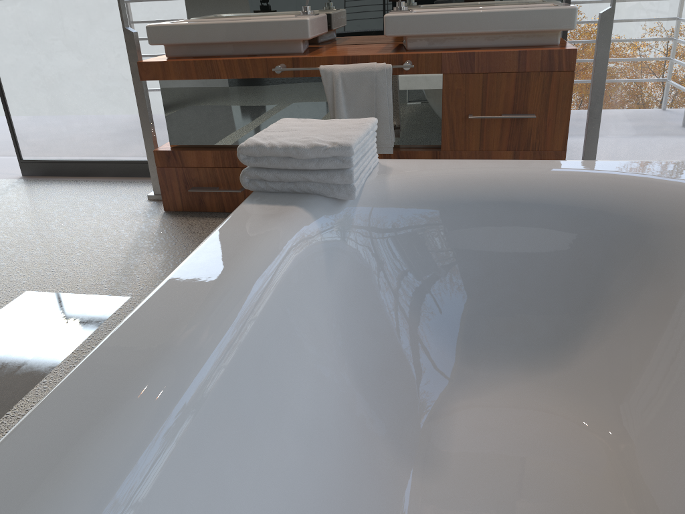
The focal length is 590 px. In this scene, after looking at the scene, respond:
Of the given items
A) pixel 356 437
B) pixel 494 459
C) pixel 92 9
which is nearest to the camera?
pixel 356 437

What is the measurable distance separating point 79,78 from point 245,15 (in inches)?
135

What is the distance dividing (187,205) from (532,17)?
1.74 m

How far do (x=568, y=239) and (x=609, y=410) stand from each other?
42cm

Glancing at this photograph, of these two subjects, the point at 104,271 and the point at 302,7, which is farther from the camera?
the point at 302,7

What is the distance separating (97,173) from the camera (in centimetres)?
353

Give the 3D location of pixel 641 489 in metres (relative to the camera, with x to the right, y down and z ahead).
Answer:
(0.59, 0.47, 1.17)

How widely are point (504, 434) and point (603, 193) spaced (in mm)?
637

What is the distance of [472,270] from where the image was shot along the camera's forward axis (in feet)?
5.13

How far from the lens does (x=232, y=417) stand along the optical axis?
0.87 meters

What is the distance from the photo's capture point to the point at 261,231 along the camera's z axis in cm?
126

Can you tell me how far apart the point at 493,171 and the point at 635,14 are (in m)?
3.98

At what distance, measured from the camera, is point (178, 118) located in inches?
109

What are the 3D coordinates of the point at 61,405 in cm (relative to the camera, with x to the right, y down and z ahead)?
(-36, 20, 75)

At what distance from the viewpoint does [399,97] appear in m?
2.52

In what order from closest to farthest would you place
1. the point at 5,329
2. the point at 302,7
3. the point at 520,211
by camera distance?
the point at 520,211
the point at 5,329
the point at 302,7

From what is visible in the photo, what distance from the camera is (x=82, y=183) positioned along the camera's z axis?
3.44 meters

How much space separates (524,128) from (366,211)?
48.0 inches

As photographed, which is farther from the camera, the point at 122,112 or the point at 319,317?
the point at 122,112

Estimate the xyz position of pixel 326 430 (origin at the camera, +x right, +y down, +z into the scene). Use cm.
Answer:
(-3, 34, 112)

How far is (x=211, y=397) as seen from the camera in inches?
32.9

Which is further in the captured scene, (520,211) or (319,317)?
(520,211)

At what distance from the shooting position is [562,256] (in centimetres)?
151
